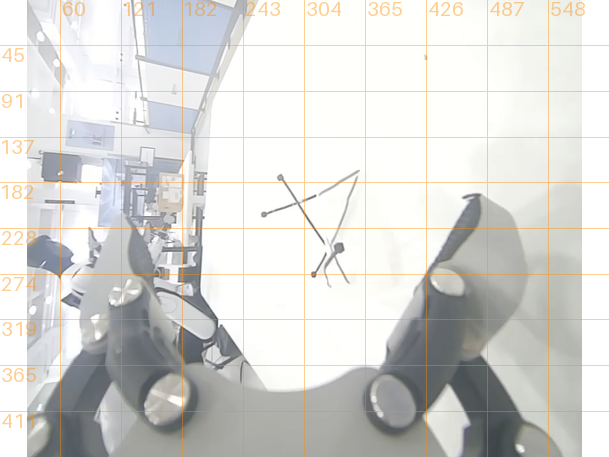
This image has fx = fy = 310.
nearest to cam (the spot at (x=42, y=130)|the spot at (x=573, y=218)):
the spot at (x=573, y=218)
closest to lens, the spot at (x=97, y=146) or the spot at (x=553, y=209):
the spot at (x=553, y=209)
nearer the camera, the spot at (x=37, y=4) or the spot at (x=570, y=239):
the spot at (x=570, y=239)
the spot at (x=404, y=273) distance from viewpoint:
16.8 cm
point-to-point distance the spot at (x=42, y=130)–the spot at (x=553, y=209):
615.3 cm
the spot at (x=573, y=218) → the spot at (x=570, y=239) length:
0.7 cm
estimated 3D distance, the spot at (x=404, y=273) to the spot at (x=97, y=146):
588.8 cm
